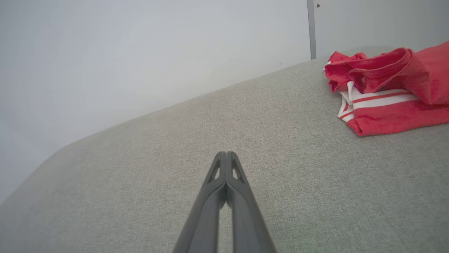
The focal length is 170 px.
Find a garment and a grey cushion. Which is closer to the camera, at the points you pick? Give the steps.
Garment: at (391, 85), depth ≈ 18.6 cm
Grey cushion: at (351, 190), depth ≈ 15.4 cm
Compare the depths: 15.4 < 18.6
Closer: grey cushion
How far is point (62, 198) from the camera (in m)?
0.299
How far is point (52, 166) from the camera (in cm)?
45.3
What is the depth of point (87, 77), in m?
0.616
